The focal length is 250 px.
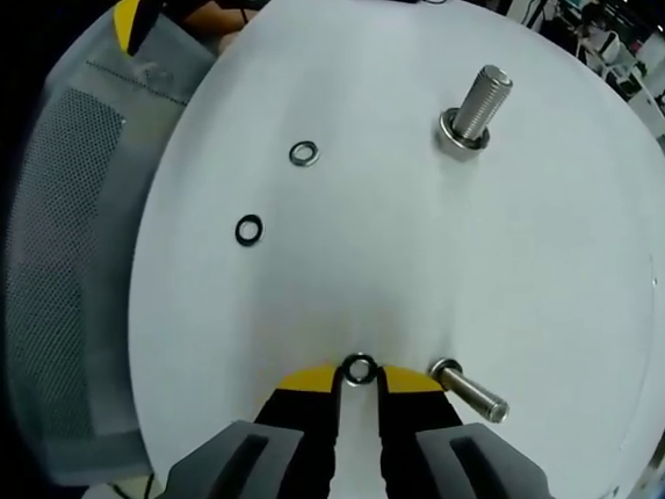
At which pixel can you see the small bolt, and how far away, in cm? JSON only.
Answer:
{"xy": [470, 392], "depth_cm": 7.8}

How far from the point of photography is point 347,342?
0.398ft

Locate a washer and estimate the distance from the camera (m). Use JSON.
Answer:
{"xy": [360, 370], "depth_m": 0.118}

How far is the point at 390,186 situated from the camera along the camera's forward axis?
0.453 feet

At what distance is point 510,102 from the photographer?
151mm

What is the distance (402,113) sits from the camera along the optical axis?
0.492 feet

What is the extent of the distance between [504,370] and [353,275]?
112 mm

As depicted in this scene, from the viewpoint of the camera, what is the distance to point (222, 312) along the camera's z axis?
0.130 m

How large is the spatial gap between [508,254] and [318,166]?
0.426ft

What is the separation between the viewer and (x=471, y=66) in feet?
0.532

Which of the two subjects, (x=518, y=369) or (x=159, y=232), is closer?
(x=518, y=369)

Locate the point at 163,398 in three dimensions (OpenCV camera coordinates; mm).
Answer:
(-123, 103, 120)

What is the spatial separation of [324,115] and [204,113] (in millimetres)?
107

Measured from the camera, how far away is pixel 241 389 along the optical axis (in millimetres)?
119

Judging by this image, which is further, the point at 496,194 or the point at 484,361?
the point at 496,194

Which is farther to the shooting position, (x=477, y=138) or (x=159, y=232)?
(x=159, y=232)

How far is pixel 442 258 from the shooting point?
5.00 inches

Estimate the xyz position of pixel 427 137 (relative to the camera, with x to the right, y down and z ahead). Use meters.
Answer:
(0.062, -0.076, 0.144)

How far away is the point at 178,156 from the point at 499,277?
0.243 meters
